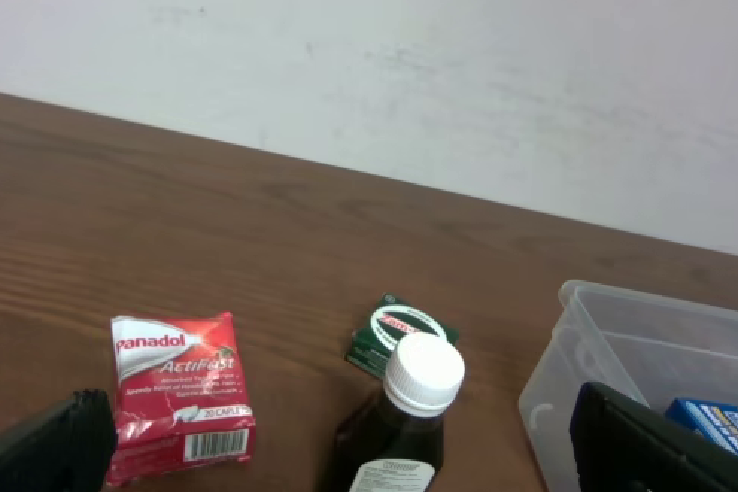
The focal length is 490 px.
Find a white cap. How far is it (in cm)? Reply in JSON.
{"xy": [425, 364], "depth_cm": 19.5}
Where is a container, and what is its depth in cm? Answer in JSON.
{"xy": [664, 348], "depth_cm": 31.3}
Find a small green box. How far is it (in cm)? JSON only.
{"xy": [395, 319], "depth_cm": 34.8}
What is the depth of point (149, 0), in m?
0.520
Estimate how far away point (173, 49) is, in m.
0.546
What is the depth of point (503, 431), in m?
0.320
